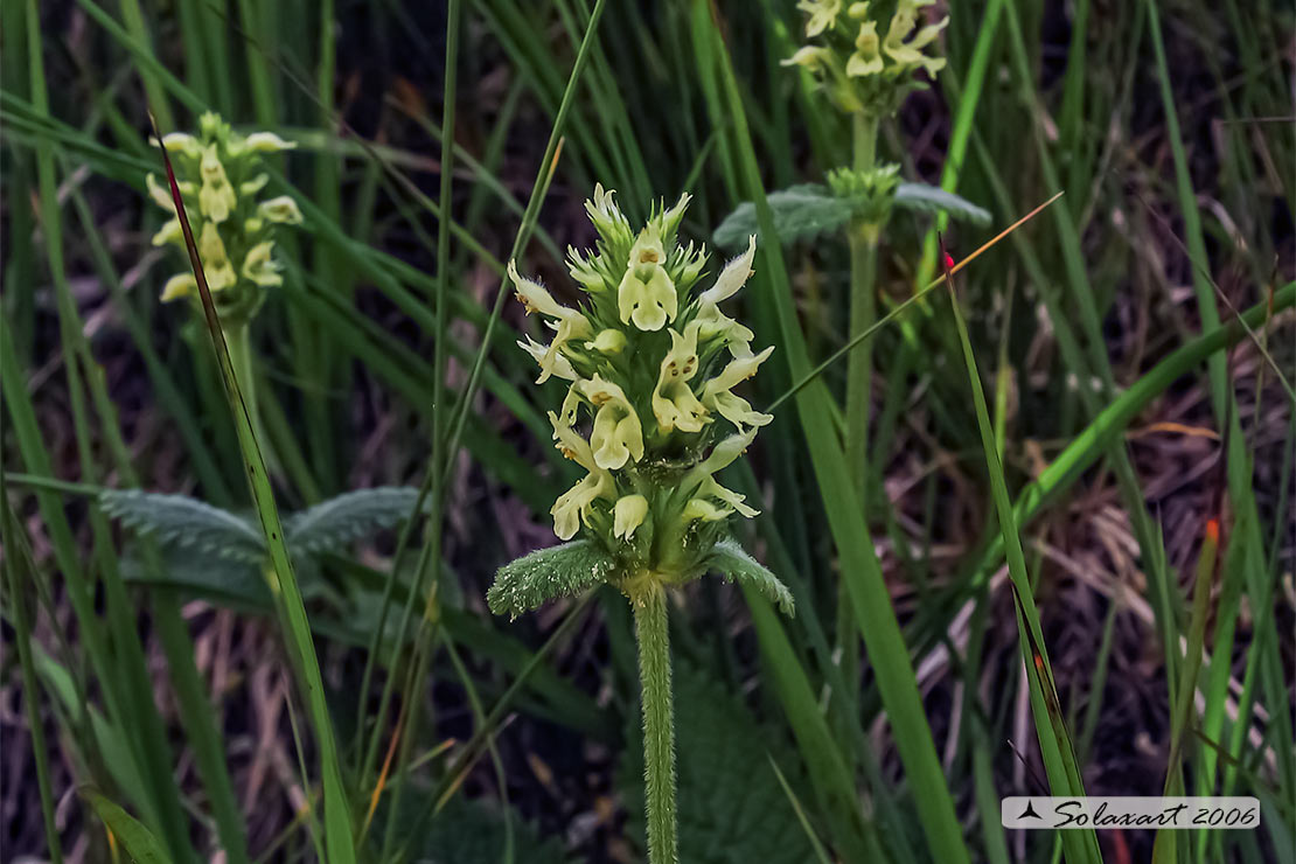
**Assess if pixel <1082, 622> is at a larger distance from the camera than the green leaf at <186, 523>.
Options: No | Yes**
Yes

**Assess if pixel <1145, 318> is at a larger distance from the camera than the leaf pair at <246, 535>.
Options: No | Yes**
Yes

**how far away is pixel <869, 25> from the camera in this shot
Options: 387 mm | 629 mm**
387 mm

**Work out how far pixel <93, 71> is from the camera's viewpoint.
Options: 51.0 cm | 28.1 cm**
51.0 cm

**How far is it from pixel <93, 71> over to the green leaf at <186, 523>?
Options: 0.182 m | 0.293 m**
0.182 m

